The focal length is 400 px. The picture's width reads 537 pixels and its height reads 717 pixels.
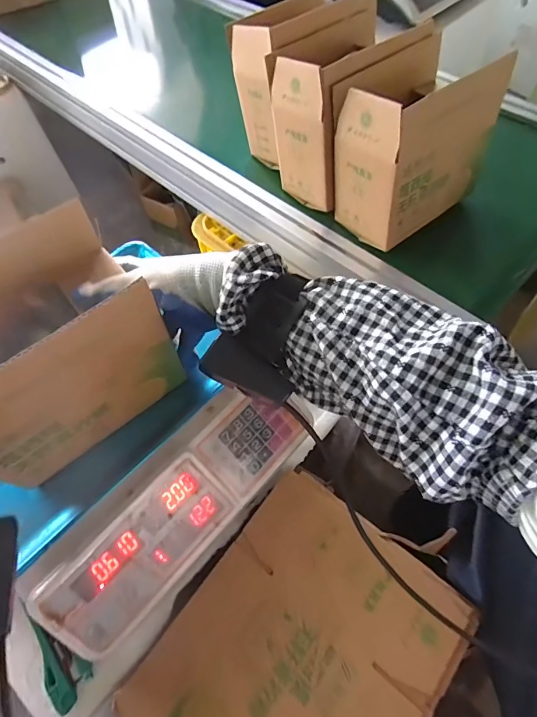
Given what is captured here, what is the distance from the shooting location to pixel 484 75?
44.0cm

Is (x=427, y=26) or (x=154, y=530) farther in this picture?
(x=427, y=26)

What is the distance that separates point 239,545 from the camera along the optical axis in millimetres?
429

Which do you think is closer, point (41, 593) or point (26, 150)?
point (41, 593)

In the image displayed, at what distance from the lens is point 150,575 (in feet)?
1.305

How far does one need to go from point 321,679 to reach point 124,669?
195mm

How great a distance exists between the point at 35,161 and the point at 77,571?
1.118 metres

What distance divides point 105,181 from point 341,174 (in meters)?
0.899

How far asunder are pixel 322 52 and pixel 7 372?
2.028 ft

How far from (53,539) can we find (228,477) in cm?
16.9

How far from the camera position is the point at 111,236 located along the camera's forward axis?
1290mm

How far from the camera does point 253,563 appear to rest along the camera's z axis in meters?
0.419

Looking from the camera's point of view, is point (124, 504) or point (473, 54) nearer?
point (124, 504)

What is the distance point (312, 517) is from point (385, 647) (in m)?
0.130

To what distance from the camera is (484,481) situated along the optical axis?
235 mm

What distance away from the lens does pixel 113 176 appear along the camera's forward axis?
1.125m

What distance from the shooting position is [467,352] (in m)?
0.241

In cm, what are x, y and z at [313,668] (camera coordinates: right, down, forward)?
(4.1, 28.6, 37.3)

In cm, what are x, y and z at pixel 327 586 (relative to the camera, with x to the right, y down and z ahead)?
(5.9, 22.9, 40.7)

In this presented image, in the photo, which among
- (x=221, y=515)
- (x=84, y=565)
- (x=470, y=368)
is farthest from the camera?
(x=221, y=515)

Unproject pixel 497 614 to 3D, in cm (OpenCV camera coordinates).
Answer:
(20.3, 22.8, 36.0)

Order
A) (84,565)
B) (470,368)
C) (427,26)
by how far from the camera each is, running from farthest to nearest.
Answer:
(427,26), (84,565), (470,368)

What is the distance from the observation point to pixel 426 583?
404 mm
